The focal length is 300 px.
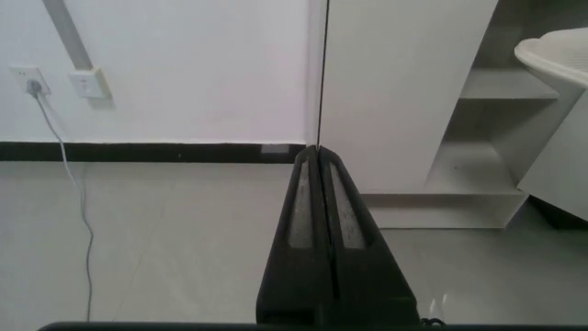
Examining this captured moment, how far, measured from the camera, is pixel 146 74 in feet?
2.297

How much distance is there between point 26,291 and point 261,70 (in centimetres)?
67.3

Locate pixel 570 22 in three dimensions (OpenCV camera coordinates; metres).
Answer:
(0.485, -0.253, 0.512)

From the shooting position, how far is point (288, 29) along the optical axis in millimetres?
639

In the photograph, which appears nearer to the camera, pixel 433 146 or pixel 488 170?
pixel 433 146

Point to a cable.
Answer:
(63, 152)

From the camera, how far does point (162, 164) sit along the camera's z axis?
84.3 centimetres

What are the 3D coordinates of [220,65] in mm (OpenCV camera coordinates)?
(-161, -236, 687)

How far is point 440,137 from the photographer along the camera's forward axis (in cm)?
52.7

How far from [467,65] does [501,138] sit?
329 millimetres

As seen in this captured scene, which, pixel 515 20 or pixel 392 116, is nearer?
pixel 392 116

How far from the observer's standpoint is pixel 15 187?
0.782 m

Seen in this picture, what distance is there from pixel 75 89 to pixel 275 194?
535 mm

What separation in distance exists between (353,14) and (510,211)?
1.920ft

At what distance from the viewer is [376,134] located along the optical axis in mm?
521

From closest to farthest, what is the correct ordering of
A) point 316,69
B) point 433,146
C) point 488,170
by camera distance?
point 316,69 → point 433,146 → point 488,170

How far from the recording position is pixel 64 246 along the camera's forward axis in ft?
2.187

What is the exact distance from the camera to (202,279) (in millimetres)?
619

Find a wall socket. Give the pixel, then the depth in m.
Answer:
(27, 82), 0.708 m
